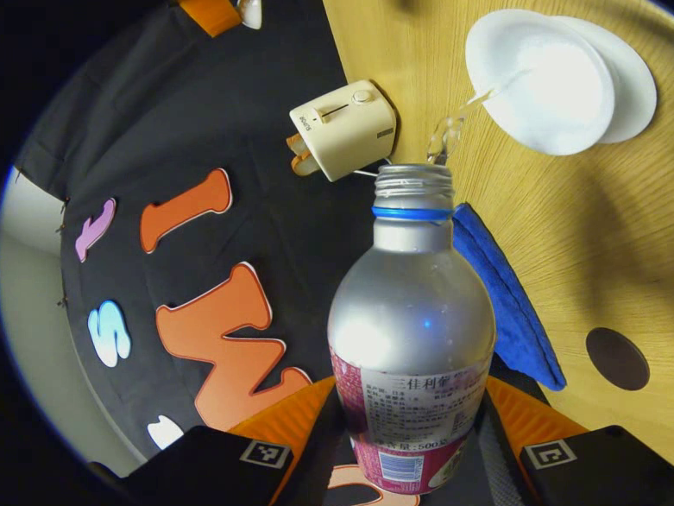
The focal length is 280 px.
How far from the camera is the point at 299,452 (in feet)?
0.221

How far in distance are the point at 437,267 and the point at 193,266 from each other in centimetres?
57.3

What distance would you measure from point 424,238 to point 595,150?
13.2 centimetres

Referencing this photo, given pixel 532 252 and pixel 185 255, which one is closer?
pixel 532 252

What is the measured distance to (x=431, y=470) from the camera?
8.3 cm

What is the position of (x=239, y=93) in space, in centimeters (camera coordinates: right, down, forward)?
(-30.6, -49.8, 62.2)

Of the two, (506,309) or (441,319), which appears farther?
(506,309)

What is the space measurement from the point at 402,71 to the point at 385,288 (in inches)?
12.44

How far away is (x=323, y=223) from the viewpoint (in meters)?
0.593

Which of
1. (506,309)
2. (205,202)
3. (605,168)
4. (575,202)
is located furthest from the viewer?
(205,202)

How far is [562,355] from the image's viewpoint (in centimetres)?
23.1

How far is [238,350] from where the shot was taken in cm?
44.2

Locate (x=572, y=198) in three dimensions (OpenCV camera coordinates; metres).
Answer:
(0.156, -0.047, 0.134)

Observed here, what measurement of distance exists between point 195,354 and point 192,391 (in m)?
0.091

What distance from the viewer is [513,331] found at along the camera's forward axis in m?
0.298

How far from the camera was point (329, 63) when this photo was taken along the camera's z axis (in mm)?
596

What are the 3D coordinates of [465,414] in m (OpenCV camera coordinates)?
(0.044, 0.070, 0.079)

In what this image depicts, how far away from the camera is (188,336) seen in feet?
1.528

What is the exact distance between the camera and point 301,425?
0.085 metres

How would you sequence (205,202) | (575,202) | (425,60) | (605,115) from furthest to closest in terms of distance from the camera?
(205,202), (425,60), (575,202), (605,115)

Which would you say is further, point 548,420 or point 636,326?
point 636,326

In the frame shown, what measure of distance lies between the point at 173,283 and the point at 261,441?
0.565m

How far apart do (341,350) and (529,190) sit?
20.6 cm
